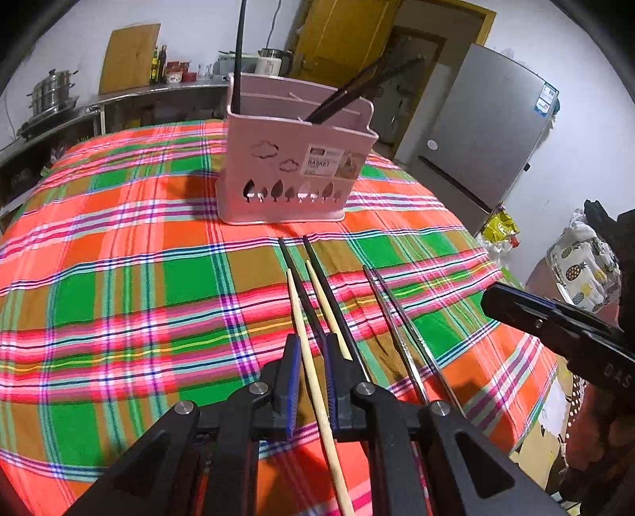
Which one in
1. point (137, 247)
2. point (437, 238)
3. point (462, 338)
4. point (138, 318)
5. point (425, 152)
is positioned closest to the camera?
point (138, 318)

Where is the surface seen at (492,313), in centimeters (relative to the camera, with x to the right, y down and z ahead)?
(10.5, 2.1, 11.5)

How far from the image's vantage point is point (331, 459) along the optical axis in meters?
0.117

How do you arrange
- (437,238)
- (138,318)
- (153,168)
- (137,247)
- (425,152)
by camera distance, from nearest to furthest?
(138,318), (137,247), (153,168), (437,238), (425,152)

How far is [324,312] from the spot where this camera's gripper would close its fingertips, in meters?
0.062

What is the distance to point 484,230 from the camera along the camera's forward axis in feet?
3.710

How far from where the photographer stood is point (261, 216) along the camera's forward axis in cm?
23.8

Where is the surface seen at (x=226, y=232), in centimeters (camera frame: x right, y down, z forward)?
(-8.3, -4.3, 21.6)

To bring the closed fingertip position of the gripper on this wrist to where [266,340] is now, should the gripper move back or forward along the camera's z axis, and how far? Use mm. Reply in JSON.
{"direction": "forward", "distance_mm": 33}

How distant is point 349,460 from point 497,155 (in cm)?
124.9

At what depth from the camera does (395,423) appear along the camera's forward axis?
0.060m

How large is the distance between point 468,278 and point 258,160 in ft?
0.970

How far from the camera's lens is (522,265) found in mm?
1160

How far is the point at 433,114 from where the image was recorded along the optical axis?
215.0 cm

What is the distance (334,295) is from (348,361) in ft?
0.366

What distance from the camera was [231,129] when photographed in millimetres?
160

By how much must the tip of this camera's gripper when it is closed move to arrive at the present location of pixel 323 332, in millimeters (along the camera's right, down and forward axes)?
(7, 5, 47)

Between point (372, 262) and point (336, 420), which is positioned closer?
point (336, 420)

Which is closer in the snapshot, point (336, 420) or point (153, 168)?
point (336, 420)

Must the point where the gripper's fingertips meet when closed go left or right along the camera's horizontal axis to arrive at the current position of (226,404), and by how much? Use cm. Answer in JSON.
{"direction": "left", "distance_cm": 2.9}

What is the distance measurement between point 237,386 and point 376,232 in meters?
0.226

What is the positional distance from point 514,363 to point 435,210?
27.9cm

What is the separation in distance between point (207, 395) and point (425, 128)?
320.9 cm

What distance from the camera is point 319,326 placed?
0.592ft

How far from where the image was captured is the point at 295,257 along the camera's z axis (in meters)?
0.223

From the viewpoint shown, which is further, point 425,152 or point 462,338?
point 425,152

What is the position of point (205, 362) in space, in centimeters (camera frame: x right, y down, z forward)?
(-7.1, 5.5, 14.0)
